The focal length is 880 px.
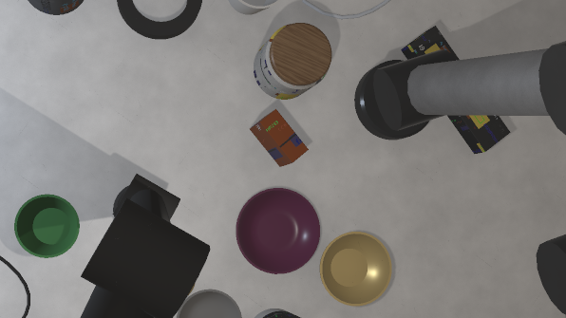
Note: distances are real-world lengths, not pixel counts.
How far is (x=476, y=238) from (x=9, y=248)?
643 mm

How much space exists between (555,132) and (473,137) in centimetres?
14.5

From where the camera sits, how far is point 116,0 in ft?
3.879

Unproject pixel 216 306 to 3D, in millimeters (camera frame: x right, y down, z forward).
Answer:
(-90, 198, 1174)

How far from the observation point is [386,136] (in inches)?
47.80

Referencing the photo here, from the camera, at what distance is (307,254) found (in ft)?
3.889

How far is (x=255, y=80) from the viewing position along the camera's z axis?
120.7cm

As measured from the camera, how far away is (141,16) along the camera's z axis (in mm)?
1163

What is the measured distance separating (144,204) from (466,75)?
404 millimetres

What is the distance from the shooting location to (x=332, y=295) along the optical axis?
117.4cm

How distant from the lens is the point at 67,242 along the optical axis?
1084mm

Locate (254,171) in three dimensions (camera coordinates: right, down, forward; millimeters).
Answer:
(-38, 17, 1203)

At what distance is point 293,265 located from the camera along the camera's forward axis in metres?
1.182

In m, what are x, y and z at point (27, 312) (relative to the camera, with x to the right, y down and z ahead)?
(-0.331, 0.199, 1.124)

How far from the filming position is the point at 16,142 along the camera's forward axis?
1142mm

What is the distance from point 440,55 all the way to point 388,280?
30.7 cm
